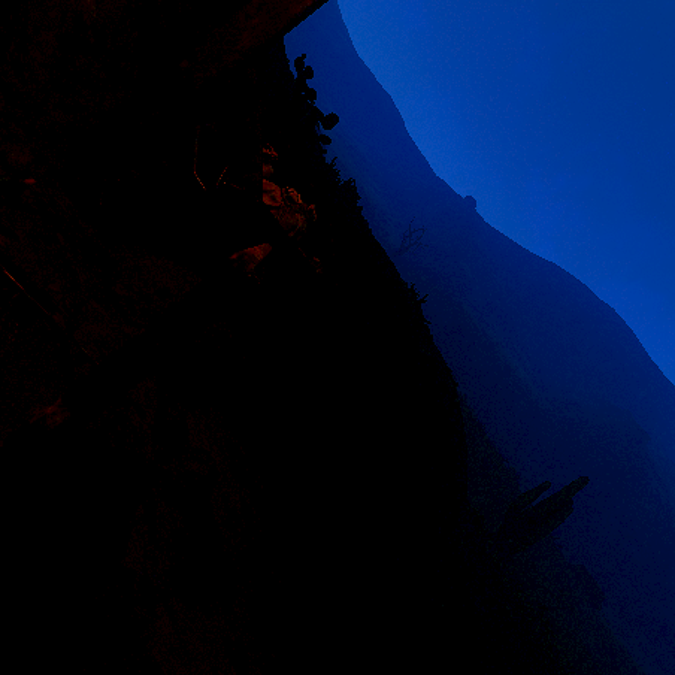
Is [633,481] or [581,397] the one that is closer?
[633,481]

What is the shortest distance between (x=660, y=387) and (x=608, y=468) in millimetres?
37763

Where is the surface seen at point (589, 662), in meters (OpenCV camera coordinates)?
(11.11, 14.17, 21.10)

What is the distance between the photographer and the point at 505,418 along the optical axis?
4748 centimetres

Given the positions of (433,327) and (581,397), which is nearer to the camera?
(433,327)

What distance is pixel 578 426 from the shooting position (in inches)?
2156

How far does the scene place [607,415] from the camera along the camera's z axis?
195ft

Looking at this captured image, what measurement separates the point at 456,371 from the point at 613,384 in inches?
1595

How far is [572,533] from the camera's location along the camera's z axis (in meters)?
40.3

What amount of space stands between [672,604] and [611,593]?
6942mm

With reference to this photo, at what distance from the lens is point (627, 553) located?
136 ft

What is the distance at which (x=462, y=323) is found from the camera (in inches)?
2168

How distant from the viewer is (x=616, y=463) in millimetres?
50317

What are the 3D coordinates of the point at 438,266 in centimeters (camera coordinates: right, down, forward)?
(1447, -1012, 6623)

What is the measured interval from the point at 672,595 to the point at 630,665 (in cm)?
2092

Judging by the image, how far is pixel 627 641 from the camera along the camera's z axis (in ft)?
113

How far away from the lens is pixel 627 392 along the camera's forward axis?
7343 centimetres

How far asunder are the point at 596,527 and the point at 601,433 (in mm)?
15687

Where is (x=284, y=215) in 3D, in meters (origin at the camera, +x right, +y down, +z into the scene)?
(-0.37, -0.88, 3.42)

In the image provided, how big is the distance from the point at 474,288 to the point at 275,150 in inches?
2695
